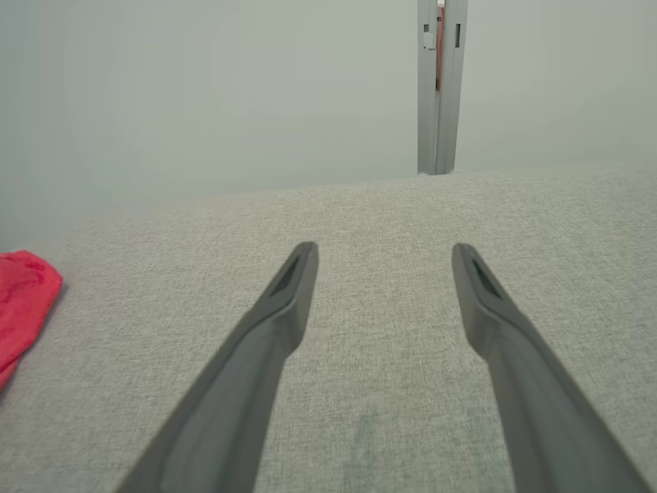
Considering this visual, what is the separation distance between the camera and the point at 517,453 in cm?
5.8

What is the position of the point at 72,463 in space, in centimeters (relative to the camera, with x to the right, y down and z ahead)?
(-11.4, 9.7, 15.9)

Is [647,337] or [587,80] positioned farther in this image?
[587,80]

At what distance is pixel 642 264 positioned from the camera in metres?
0.19

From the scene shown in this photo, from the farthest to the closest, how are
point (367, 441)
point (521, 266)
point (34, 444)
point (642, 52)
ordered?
point (642, 52)
point (521, 266)
point (34, 444)
point (367, 441)

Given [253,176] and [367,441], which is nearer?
[367,441]

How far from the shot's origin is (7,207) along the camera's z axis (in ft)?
2.47

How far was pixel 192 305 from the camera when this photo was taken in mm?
229

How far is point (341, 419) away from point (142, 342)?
0.13 meters

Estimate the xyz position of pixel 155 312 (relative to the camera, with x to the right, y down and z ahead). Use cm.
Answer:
(-11.1, 4.2, 23.0)

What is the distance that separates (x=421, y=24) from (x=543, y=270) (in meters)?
0.49

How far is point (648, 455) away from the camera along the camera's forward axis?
11.5 centimetres

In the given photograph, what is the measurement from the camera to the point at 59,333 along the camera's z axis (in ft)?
0.76

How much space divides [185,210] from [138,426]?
23.5cm

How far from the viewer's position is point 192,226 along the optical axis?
322 mm

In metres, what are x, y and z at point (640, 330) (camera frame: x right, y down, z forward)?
(0.165, 0.045, 0.155)

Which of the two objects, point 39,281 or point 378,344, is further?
point 39,281

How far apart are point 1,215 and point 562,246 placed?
3.364ft

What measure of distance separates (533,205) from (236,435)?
29.2 centimetres

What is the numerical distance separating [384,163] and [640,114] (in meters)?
0.52

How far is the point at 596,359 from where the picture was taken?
0.15 meters

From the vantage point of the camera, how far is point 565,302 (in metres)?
0.18

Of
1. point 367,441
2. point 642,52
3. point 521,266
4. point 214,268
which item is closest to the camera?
point 367,441
